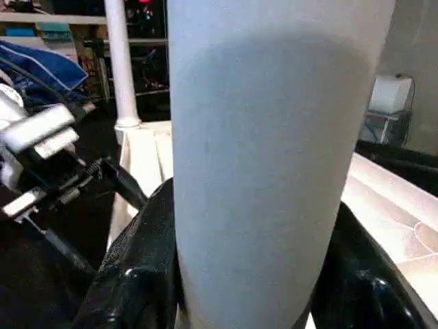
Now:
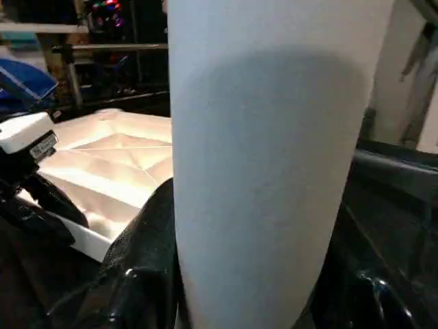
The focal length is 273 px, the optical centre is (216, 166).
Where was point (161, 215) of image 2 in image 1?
on the gripper
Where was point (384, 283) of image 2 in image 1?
on the gripper
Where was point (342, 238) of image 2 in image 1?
on the gripper
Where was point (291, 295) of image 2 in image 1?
on the gripper
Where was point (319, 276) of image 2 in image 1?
on the gripper
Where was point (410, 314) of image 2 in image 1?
on the gripper
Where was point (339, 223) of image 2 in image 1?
on the gripper
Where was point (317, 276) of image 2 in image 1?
on the gripper
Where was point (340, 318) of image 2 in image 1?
on the gripper
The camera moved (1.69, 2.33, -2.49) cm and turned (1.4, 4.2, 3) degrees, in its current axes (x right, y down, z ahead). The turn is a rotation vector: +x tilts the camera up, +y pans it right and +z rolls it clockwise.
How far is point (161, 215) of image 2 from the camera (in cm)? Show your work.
Same point in image 1: it moves with the camera, so can't triangulate
Depth ≈ 7.3 cm
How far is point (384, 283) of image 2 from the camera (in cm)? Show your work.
Same point in image 1: it moves with the camera, so can't triangulate
Depth ≈ 5.7 cm
